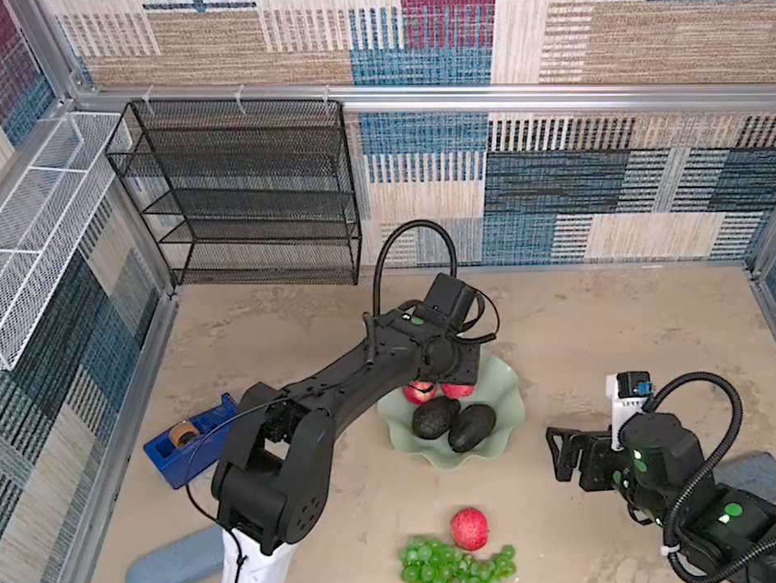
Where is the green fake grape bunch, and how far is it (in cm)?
(436, 566), 82.7 cm
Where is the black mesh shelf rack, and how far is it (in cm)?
(235, 190), 113.2 cm
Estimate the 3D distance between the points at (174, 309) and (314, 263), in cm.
28.3
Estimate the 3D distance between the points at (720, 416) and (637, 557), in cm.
29.9
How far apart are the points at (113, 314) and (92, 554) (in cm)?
40.5
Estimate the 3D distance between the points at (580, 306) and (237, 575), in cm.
81.1
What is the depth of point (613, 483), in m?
0.72
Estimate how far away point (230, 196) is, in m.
1.14
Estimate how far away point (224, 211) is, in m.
1.17
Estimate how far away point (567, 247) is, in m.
1.25
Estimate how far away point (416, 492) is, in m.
0.94
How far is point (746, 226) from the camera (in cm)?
120.9
